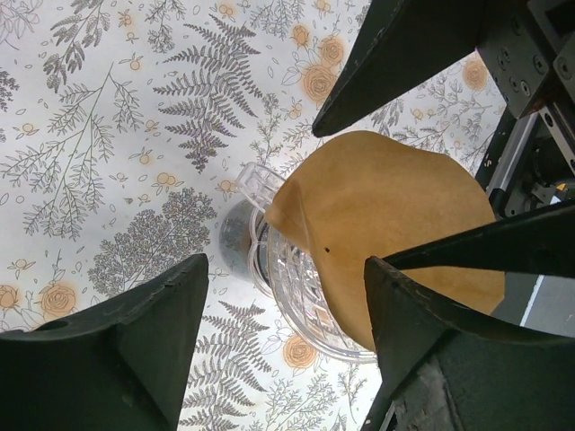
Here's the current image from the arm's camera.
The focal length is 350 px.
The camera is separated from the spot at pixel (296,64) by 15 inches.
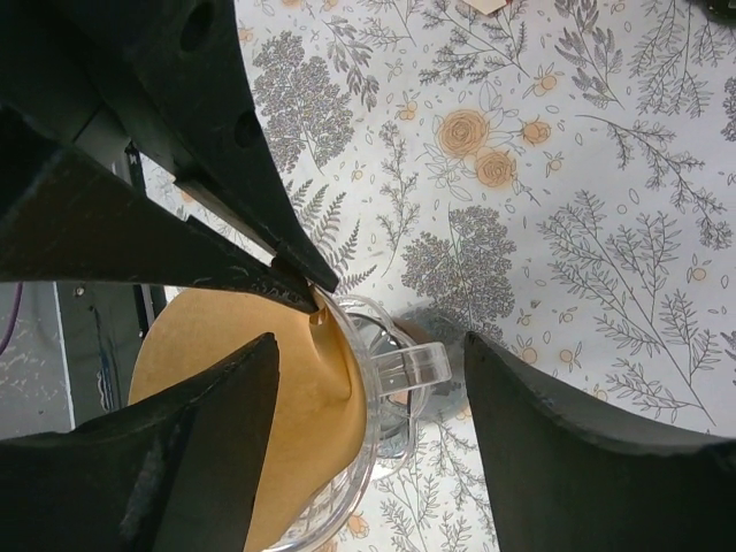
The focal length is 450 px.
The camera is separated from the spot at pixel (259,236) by 5 inches.
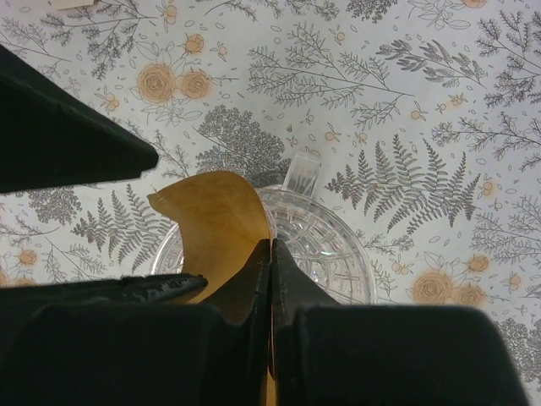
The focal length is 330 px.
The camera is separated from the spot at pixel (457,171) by 13 inches.
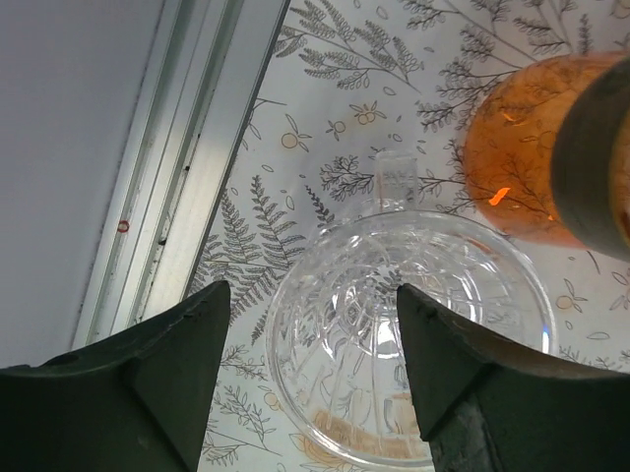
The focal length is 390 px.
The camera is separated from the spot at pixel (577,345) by 9 inches.
